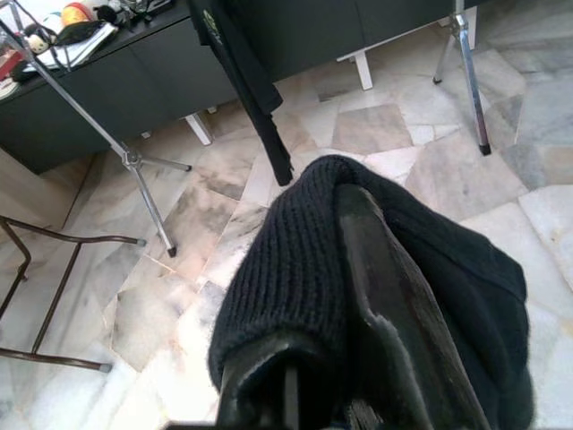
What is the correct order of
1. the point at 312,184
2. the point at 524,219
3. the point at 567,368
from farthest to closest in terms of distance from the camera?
the point at 524,219, the point at 567,368, the point at 312,184

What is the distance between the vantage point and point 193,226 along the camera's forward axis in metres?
1.308

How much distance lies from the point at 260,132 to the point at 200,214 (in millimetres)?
463

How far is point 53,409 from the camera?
42.44 inches

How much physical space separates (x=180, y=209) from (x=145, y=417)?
70.5 centimetres

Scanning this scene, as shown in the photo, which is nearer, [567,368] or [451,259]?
[451,259]

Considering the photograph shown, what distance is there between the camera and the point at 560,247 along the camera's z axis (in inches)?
32.91

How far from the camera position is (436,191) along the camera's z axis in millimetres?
1027

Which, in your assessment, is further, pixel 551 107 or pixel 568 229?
pixel 551 107

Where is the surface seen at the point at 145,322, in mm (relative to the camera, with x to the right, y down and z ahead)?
(-445, 352, 1139)

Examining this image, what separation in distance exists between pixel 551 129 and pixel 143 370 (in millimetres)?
1347

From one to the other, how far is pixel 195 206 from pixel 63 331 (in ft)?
2.047

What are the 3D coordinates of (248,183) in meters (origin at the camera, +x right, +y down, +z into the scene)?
(-0.139, -0.100, 1.329)

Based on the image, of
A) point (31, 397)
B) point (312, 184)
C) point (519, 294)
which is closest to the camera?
point (312, 184)

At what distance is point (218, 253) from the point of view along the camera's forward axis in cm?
119.0

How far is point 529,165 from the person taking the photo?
3.198 ft

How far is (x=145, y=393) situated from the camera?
99.6 centimetres

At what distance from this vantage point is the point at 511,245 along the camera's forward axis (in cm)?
87.4

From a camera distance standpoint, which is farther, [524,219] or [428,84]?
[428,84]

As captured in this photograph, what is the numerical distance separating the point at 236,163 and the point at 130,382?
2.688 ft

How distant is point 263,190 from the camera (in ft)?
4.199

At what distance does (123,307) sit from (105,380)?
22.7 cm

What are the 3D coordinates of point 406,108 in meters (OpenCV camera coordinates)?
(0.418, -0.353, 1.253)
